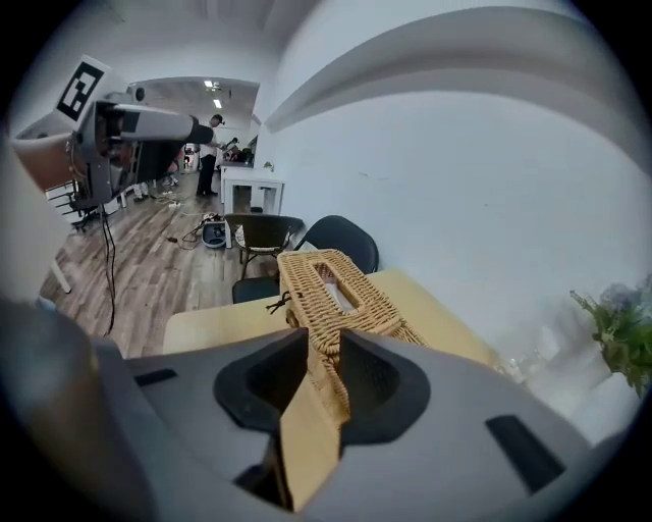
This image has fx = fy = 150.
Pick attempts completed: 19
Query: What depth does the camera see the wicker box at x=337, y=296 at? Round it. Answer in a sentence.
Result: I'd say 22 cm.
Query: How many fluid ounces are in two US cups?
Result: Two US cups contain 16 US fluid ounces.
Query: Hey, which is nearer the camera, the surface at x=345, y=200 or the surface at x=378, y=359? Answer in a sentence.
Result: The surface at x=378, y=359 is closer to the camera.
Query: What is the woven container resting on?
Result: It is resting on a pale yellow table.
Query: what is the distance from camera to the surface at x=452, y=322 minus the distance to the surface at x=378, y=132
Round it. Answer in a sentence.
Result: I'd say -17 cm.
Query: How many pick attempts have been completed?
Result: 19 attempts
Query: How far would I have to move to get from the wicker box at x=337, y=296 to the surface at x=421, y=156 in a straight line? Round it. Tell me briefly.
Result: About 48 cm.
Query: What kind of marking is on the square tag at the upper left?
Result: A black and white blocky square pattern
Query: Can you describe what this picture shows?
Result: A gripper's wide-angle camera looks over a woven tissue-box-like container on a table, with dark chairs, a white wall, a robot arm and a person standing in the background of a wood-floored room.
